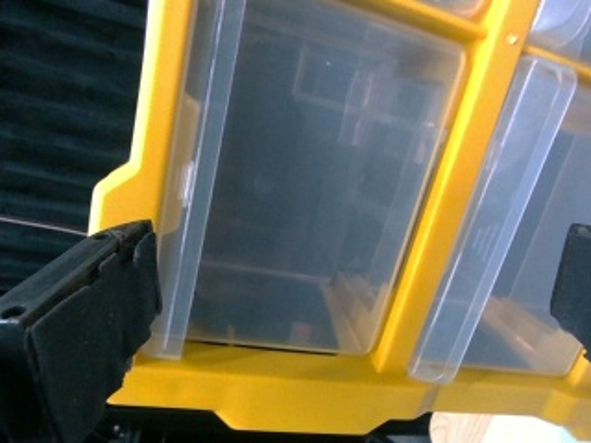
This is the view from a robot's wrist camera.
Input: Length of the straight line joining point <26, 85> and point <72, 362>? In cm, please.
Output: They're about 204.6 centimetres apart.
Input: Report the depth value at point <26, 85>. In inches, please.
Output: It's roughly 67.3 inches from the lens.
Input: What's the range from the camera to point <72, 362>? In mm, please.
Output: Depth: 67 millimetres.
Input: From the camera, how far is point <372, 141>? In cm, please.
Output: Approximately 12.6 centimetres.
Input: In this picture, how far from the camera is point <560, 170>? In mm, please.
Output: Close to 138 millimetres.
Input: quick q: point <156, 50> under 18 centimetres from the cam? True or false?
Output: true
